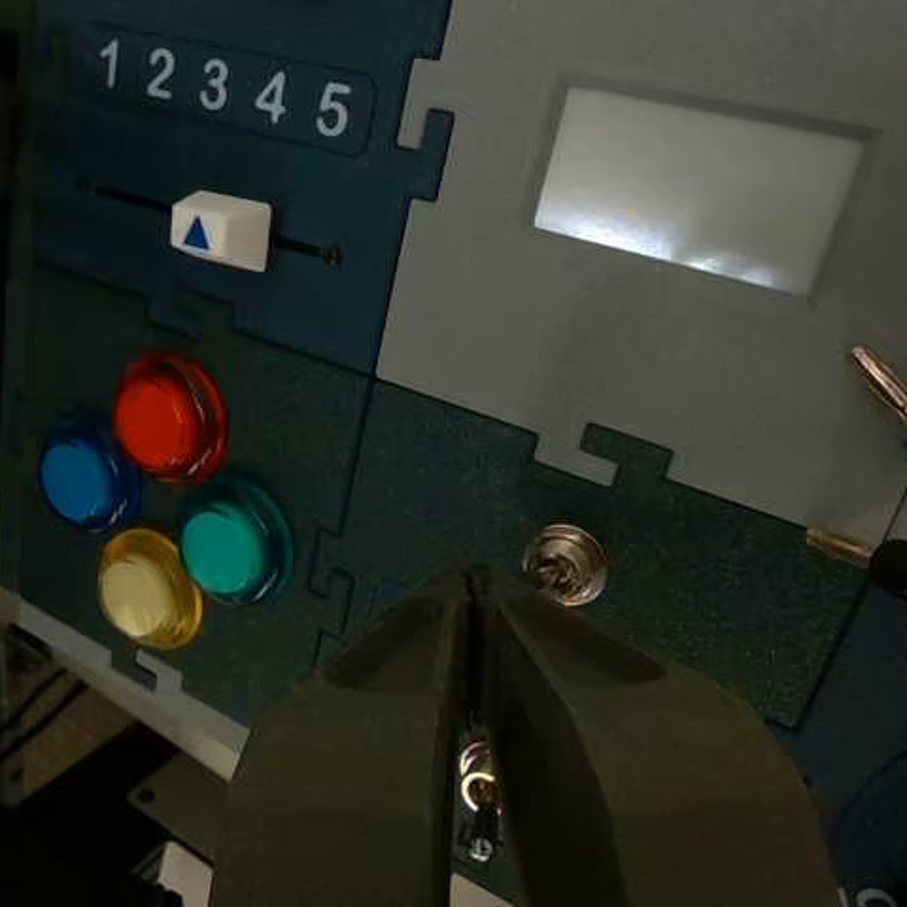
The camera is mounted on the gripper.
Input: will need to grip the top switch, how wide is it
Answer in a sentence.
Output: Edge to edge, the top switch spans 20 mm.
